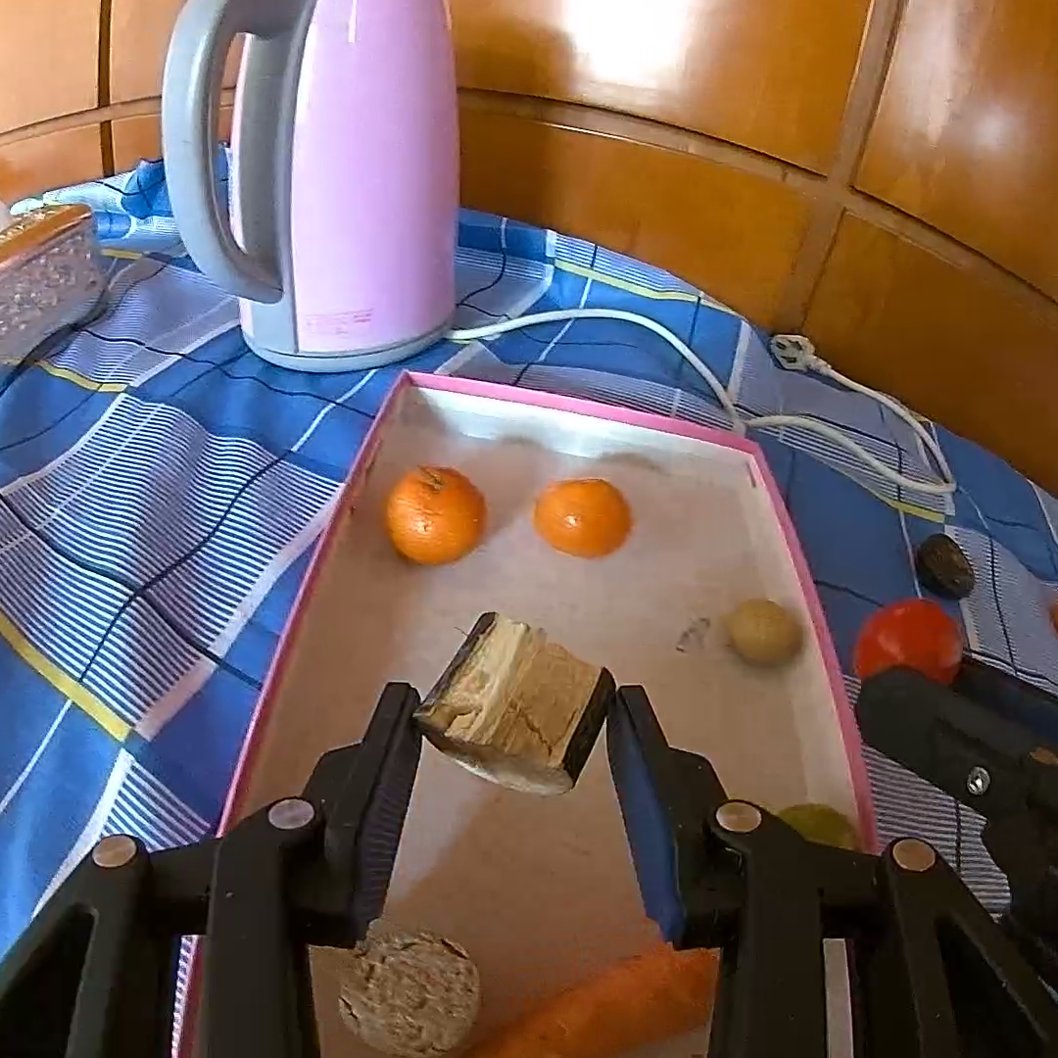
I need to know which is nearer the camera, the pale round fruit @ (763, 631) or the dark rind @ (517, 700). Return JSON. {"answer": "dark rind"}
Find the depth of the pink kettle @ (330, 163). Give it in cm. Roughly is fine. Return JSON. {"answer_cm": 25}
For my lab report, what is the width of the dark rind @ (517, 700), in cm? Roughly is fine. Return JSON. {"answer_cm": 3}
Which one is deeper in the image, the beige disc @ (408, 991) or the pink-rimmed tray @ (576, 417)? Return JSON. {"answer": "pink-rimmed tray"}
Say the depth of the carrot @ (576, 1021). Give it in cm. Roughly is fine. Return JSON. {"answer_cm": 11}
